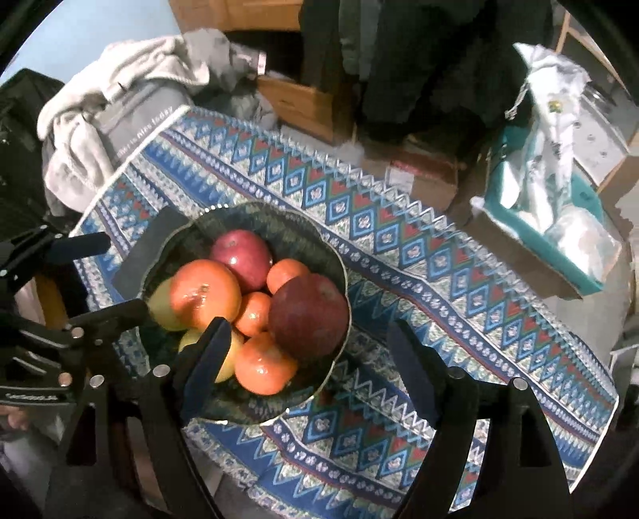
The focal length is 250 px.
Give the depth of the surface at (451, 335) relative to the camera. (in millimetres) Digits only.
227

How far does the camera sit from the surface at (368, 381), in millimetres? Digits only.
212

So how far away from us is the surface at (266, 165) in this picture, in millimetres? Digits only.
337

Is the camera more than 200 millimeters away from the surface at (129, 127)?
Yes

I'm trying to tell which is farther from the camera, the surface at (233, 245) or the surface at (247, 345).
surface at (233, 245)

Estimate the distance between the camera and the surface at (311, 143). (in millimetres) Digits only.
818

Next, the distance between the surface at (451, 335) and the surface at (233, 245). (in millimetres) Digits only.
253

